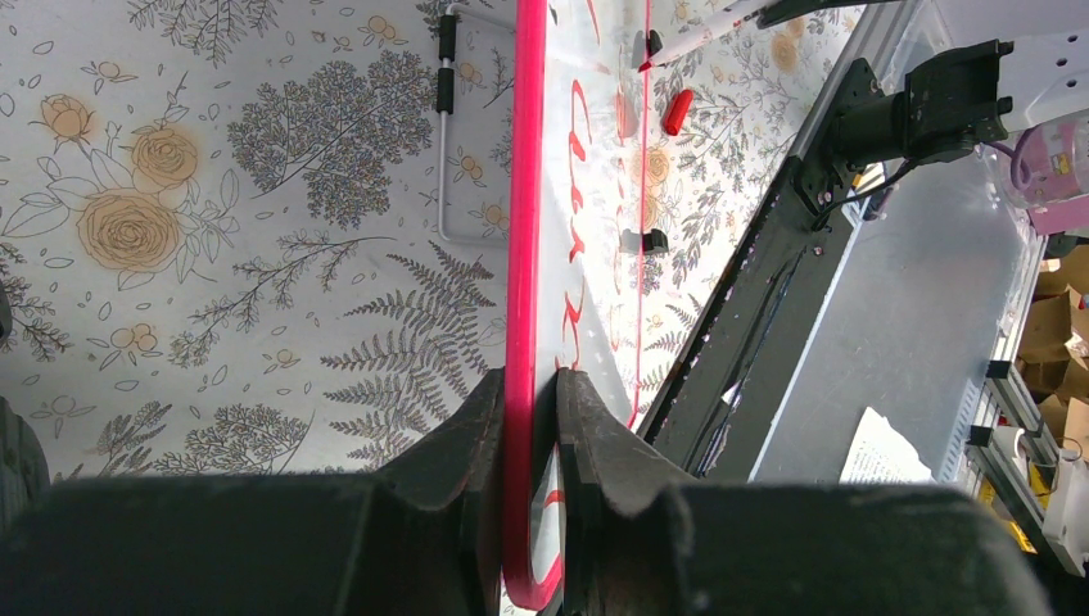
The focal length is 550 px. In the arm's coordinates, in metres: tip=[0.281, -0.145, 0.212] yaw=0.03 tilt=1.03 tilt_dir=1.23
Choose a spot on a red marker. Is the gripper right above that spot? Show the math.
Red marker: at (678, 109)
Going straight down, the gripper lands at: (362, 362)
Offset right in the image ≈ 0.247 m
Offset up in the image ≈ 0.205 m
Image right, in the arm's axes = (cos(yaw), sin(yaw)) = (cos(0.03), sin(0.03)) = (1.000, 0.030)
Image up, in the arm's axes = (-sin(yaw), cos(yaw)) = (-0.030, 1.000)
Move = offset right × image right + offset up × image up = 0.247 × (1.000, 0.030) + 0.205 × (-0.030, 1.000) = (0.241, 0.212) m
Goal = tip + move = (0.281, -0.145) + (0.241, 0.212) = (0.522, 0.067) m
Distance to move = √(0.241² + 0.212²) = 0.321 m
Lined up (within 0.02 m)? 0.321 ≥ 0.02, so no
